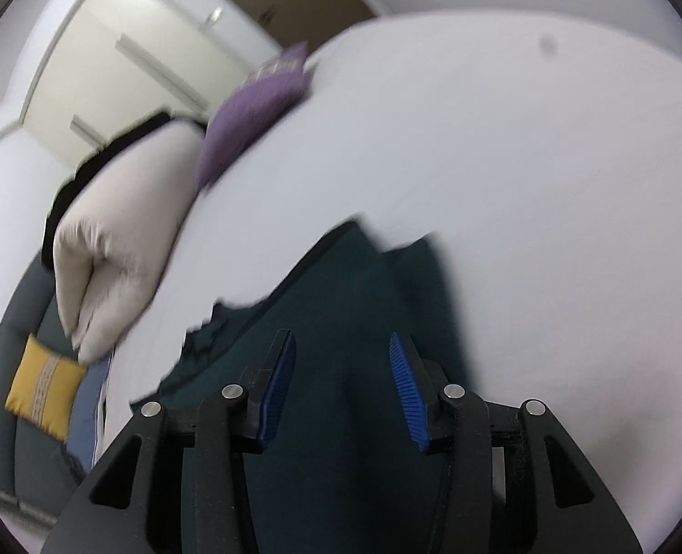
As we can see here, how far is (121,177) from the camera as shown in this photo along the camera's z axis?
563 millimetres

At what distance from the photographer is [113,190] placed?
0.521 metres

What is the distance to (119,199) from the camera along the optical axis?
20.75 inches

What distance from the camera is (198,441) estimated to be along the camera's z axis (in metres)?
0.052

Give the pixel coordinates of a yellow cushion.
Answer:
(44, 397)

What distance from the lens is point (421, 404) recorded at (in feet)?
0.230

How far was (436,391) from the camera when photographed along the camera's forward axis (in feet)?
0.242

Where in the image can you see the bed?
(532, 201)

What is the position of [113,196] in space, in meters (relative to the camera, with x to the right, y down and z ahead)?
(-0.580, -0.206, 0.515)

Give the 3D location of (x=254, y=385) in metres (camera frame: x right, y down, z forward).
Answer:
(-0.026, 0.033, 0.077)

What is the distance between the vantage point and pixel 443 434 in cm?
5.8

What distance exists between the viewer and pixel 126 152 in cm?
63.7

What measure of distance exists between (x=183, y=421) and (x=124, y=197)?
75.5 centimetres
